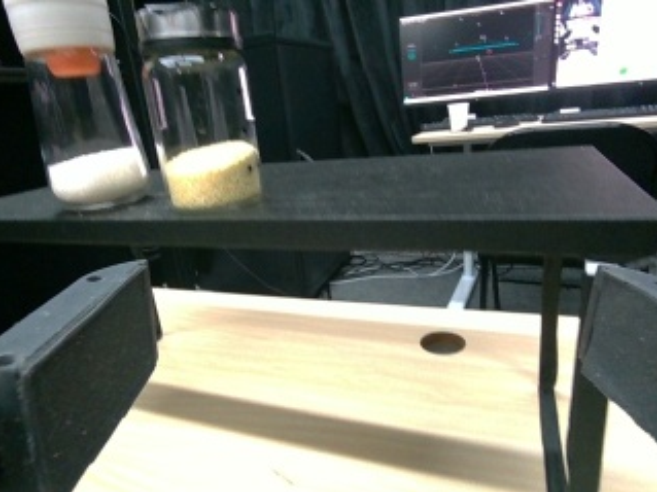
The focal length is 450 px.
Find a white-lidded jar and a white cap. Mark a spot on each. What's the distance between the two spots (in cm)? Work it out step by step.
White-lidded jar: pixel (93, 155), depth ≈ 28.2 cm
White cap: pixel (54, 25), depth ≈ 26.1 cm
Difference across the image ≈ 7.3 cm
Depth difference = 28.2 − 26.1 = 2.1 cm
Straight-line distance = √(difference across the image² + depth difference²) = √(7.3² + 2.1²) = 7.6 cm
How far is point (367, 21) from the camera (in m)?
2.162
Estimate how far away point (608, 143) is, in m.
1.131
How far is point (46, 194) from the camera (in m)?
0.409
